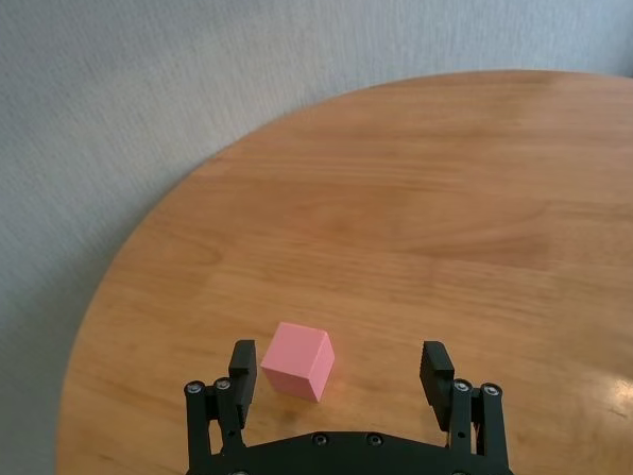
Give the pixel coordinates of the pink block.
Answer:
(298, 360)

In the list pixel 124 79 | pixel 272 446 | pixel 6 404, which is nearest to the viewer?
pixel 272 446

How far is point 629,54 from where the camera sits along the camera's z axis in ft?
4.10

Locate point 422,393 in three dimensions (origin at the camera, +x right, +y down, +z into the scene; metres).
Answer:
(0.059, 0.088, 0.232)

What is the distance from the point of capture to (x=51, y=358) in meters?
0.45

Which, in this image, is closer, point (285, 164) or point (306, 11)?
point (285, 164)

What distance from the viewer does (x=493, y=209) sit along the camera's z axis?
1.073ft

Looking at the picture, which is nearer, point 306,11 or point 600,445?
point 600,445

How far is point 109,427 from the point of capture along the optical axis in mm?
251

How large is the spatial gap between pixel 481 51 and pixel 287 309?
0.66m

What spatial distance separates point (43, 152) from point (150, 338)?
0.664 ft

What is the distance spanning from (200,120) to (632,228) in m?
0.40

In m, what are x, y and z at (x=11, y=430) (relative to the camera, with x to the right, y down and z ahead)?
(-0.340, 0.215, 0.451)

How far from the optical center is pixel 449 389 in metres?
0.14

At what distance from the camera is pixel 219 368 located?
269 mm

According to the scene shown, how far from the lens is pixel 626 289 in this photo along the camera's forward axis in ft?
0.84

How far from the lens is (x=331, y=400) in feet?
0.79

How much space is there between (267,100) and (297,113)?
0.04 metres
